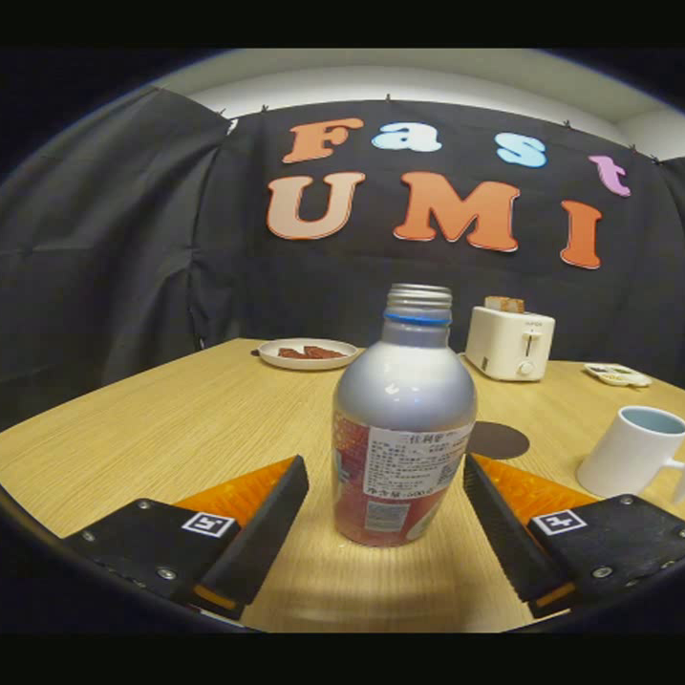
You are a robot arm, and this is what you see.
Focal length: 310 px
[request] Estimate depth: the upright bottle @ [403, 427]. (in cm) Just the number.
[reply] 13.1
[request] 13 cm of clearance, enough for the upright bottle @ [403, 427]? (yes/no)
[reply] yes
